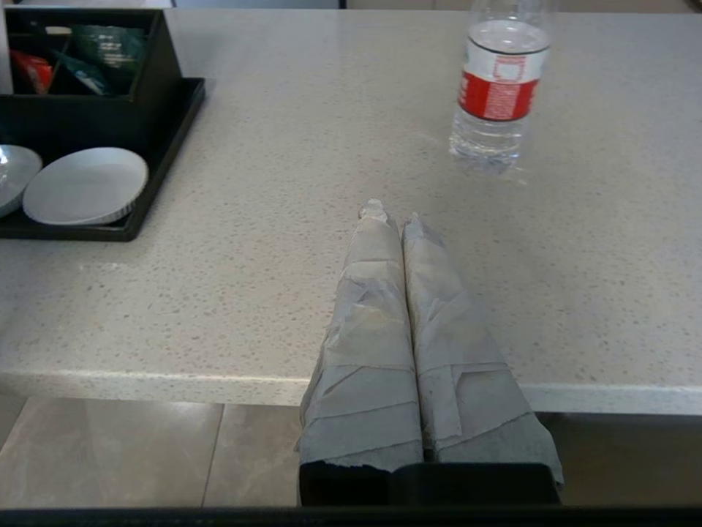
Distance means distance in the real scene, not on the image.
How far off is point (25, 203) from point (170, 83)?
0.608ft

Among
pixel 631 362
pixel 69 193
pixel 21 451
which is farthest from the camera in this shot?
pixel 21 451

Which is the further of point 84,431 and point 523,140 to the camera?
point 84,431

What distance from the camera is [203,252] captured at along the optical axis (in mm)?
384

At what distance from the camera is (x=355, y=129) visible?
19.15 inches

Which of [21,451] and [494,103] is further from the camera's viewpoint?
[21,451]

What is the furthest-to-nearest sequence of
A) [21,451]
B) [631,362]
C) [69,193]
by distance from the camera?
1. [21,451]
2. [69,193]
3. [631,362]

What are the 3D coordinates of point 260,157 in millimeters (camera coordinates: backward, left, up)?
(-461, 88, 103)

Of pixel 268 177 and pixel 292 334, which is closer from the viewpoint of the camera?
pixel 292 334

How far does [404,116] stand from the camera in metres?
0.50

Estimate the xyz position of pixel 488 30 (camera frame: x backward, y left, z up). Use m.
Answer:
(-0.365, -0.108, 0.183)

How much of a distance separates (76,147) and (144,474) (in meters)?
0.86

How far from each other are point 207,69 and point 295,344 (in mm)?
401

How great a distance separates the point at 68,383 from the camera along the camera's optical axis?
1.057 ft

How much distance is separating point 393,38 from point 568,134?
26.1 centimetres

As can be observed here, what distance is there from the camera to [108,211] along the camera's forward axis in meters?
0.40

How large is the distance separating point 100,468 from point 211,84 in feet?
3.07

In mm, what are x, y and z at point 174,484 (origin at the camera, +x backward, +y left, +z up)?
(-1039, 392, -489)

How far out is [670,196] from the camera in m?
0.42

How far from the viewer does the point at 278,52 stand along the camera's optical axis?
585 millimetres

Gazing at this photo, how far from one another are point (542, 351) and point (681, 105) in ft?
1.26

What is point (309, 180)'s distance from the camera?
43.8cm

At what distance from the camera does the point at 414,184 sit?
43.3cm
